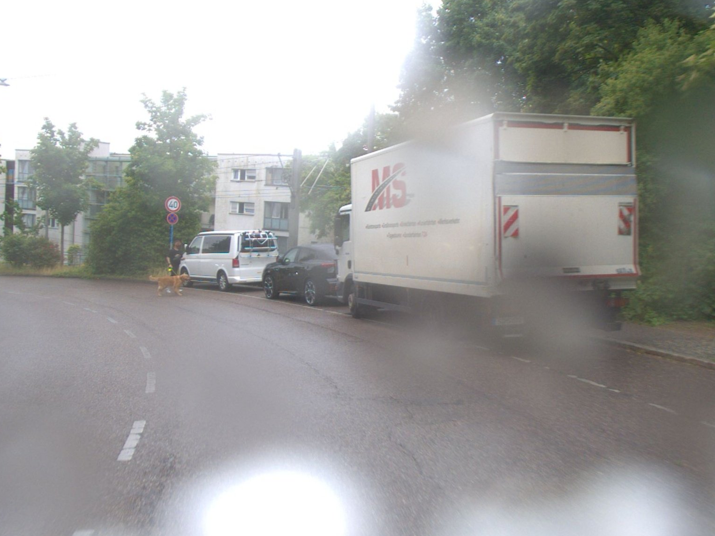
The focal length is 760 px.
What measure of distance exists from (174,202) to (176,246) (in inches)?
191

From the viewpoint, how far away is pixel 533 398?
8.05 metres

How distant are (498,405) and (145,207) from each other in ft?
84.5

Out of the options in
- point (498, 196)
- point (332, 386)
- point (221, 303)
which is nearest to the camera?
point (332, 386)

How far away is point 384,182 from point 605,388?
7.32m

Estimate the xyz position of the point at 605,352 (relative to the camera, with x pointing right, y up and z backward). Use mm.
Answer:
(3681, -1195, -11166)

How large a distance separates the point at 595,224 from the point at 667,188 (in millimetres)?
5209

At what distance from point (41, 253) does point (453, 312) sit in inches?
1189

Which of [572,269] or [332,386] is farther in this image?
[572,269]

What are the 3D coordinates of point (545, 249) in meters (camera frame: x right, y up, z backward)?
(2.76, 0.26, -11.04)

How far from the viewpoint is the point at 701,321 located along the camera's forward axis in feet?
46.4

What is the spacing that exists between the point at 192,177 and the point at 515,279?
22.0 meters

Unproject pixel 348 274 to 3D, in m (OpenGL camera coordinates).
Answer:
(-0.21, -0.14, -17.44)

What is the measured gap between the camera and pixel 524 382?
8.93 metres

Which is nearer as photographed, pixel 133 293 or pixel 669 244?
pixel 669 244

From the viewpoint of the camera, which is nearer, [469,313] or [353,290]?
[469,313]

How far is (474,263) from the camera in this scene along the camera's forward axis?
11474 millimetres

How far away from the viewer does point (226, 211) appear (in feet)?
218

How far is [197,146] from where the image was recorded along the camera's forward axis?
30.6 m

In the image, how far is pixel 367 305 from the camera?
1674cm

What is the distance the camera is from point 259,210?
64.6m

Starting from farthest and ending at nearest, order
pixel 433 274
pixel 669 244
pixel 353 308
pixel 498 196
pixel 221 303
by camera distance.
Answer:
pixel 221 303
pixel 353 308
pixel 669 244
pixel 433 274
pixel 498 196

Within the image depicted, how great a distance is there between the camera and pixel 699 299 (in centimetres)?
1449
